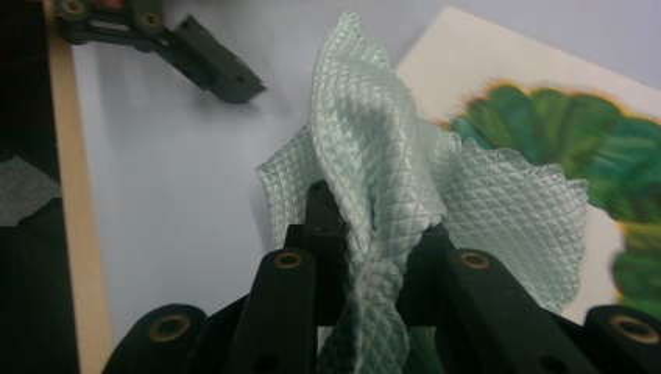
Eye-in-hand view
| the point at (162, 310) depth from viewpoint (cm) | 6 |
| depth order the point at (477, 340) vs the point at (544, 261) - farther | point at (544, 261) |
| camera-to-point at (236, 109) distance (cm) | 16 |
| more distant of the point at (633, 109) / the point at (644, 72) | point at (644, 72) |
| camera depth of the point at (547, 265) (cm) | 9 |
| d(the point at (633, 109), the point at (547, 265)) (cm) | 9 |
